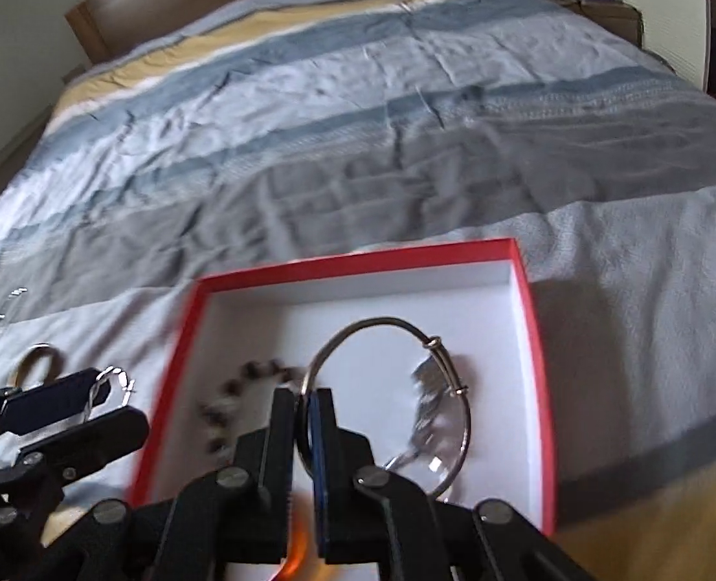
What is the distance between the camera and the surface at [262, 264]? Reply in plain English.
The camera depth at the surface at [262, 264] is 31 centimetres.
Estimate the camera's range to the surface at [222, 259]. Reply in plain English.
The estimated depth of the surface at [222, 259] from the camera is 33 centimetres.
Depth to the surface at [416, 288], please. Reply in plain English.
Relative to the camera, the surface at [416, 288] sits at a depth of 24 centimetres.
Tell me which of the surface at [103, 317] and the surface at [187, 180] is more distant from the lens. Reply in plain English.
Measured from the camera, the farther of the surface at [103, 317] and the surface at [187, 180] is the surface at [187, 180].
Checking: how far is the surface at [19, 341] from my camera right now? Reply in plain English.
The distance from the camera to the surface at [19, 341] is 33 centimetres.
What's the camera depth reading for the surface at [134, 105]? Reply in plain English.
In this image, the depth of the surface at [134, 105] is roughly 90 centimetres.
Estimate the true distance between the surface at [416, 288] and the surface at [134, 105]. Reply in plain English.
A straight line from the surface at [416, 288] to the surface at [134, 105] would be 107 centimetres long.
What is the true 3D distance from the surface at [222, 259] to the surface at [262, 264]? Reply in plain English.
The surface at [222, 259] and the surface at [262, 264] sit about 5 centimetres from each other.
